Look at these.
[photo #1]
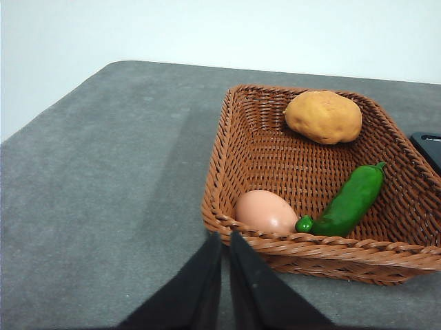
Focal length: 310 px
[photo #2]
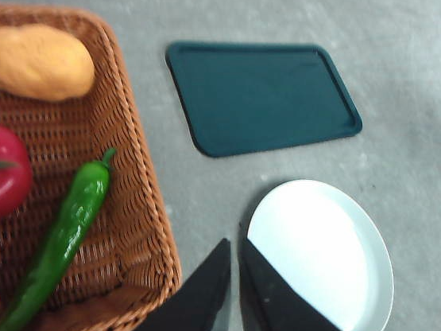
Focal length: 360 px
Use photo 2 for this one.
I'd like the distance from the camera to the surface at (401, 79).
24.8 inches.
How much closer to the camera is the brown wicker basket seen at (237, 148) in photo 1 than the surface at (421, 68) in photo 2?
13.2 inches.
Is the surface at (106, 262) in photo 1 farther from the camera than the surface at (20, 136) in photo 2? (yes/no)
No.
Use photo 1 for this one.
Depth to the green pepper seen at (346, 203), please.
10.6 inches.
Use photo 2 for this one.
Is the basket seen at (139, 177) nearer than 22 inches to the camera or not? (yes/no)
Yes.
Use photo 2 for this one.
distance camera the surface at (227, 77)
18.5 inches.
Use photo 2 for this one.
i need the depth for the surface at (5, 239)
11.8 inches.
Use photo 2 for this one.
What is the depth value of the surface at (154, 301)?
10.4 inches.
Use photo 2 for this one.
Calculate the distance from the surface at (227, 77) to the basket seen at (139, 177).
8.6 inches.
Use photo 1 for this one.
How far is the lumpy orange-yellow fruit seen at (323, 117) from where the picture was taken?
14.6 inches.
